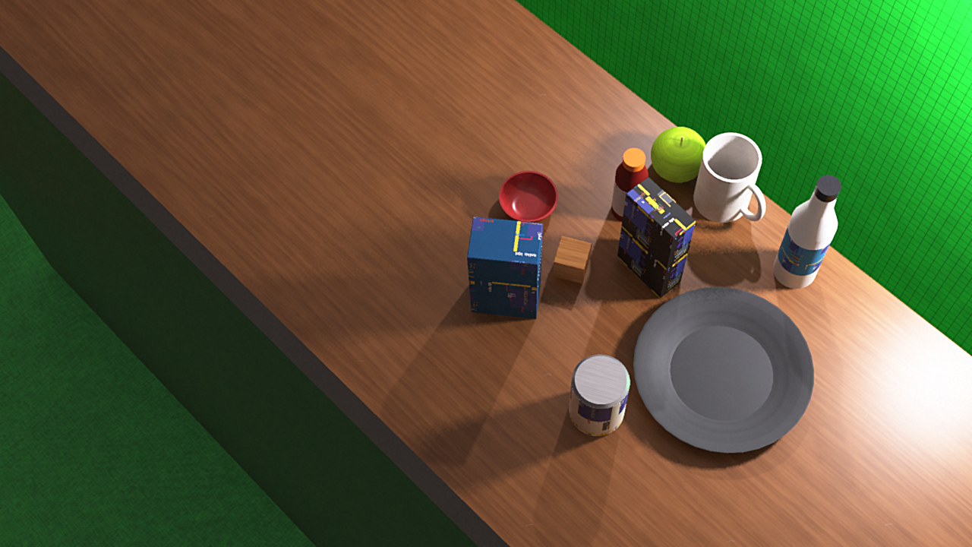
The actual distance between the plate @ (x=724, y=369) and the can @ (x=598, y=395) is close to 0.2m.
The camera depth at the can @ (x=598, y=395) is 1.6m.
The depth of the plate @ (x=724, y=369) is 1.8m.
The Euclidean distance from the mug @ (x=729, y=165) to the bottle @ (x=627, y=178) measures 0.2m.
The spot at pixel (x=311, y=544) has a depth from the camera of 2.5m.
Measured point to point, the spot at pixel (x=203, y=162) and the spot at pixel (x=783, y=335) are 0.9m apart.
Measured point to point, the spot at pixel (x=311, y=544) and the spot at pixel (x=524, y=213) are 0.9m apart.
The depth of the mug @ (x=729, y=165) is 1.9m.
